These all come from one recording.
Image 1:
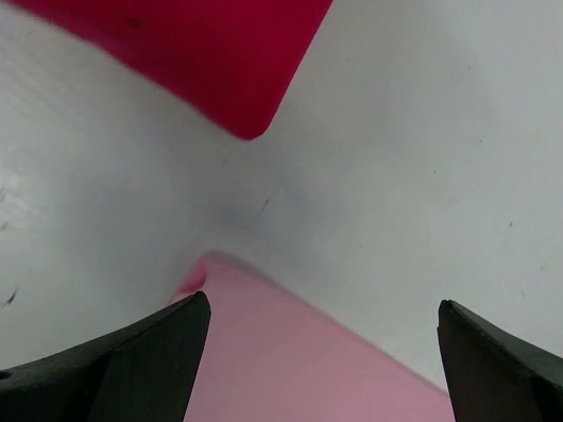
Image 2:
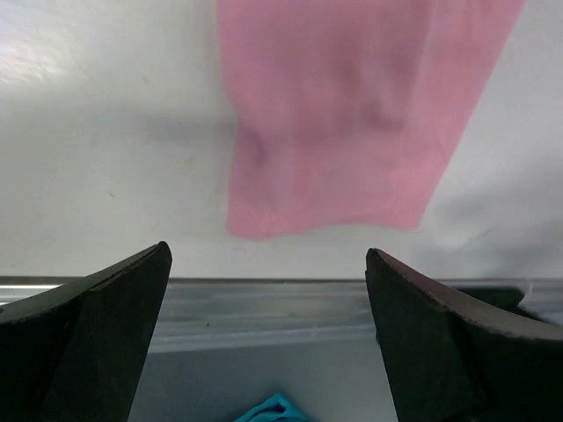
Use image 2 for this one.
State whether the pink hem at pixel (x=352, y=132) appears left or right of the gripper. Right.
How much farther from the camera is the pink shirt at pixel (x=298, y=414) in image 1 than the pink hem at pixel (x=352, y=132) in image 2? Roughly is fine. 4 in.
